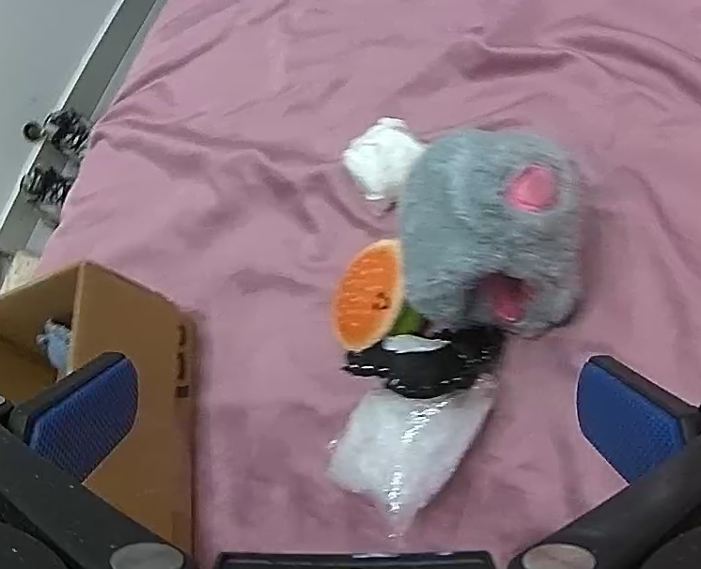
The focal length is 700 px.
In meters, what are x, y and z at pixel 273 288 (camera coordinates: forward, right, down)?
(0.411, -0.045, 0.003)

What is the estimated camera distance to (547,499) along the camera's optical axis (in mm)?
274

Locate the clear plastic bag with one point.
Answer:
(412, 451)

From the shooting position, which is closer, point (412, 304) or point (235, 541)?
point (412, 304)

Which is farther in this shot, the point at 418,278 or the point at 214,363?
the point at 214,363

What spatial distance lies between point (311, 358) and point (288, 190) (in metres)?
0.107

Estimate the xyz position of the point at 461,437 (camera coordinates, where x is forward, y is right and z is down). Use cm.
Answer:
(28.8, 4.6, 6.5)

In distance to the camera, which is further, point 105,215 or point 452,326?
point 105,215

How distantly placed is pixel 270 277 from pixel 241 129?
0.126m

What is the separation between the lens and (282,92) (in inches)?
18.75

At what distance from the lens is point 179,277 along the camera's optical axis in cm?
46.3

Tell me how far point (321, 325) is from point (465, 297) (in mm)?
113

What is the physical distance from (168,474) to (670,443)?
12.70 inches

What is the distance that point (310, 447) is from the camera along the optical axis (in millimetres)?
356

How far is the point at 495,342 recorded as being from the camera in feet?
1.033

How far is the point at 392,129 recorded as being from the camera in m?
0.371

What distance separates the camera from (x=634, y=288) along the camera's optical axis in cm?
28.3

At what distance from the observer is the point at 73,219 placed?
557 mm
